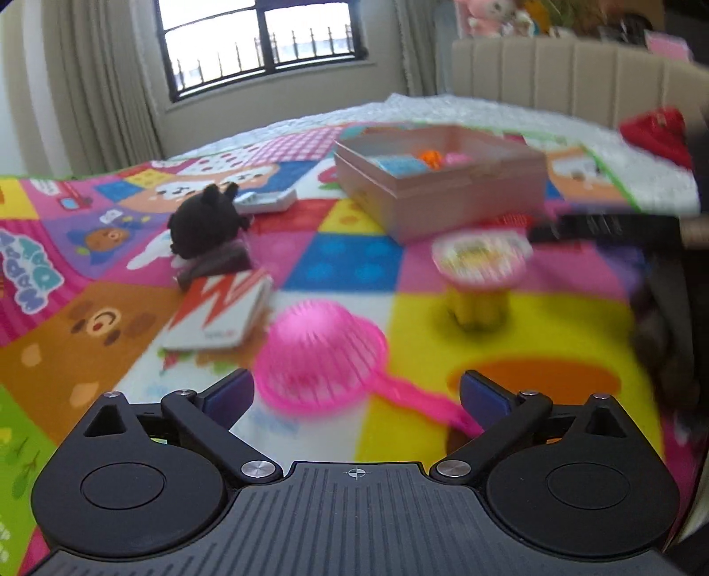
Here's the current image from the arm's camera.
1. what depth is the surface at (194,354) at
approx. 8.7 in
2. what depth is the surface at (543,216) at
approx. 12.4 in
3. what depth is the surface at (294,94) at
approx. 76.3 in
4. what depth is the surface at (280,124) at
approx. 46.1 in
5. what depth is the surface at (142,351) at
approx. 9.1 in
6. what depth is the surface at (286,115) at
approx. 78.6 in
